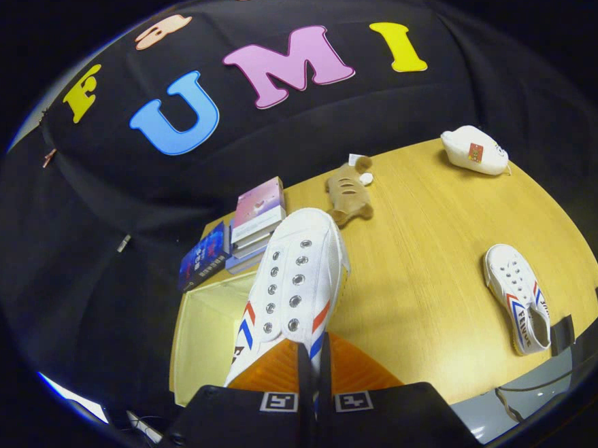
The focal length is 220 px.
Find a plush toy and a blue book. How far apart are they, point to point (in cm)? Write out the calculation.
Plush toy: at (348, 194), depth ≈ 53.8 cm
Blue book: at (203, 262), depth ≈ 61.3 cm
Gap across the image ≈ 46.8 cm
Depth gap = 61.3 − 53.8 = 7.5 cm
Total distance = √(gap across the image² + depth gap²) = √(46.8² + 7.5²) = 47.4 cm
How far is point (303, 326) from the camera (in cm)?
13.2
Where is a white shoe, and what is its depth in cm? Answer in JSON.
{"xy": [291, 321], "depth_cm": 13.7}
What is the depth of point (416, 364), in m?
0.29
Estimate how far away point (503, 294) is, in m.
0.26
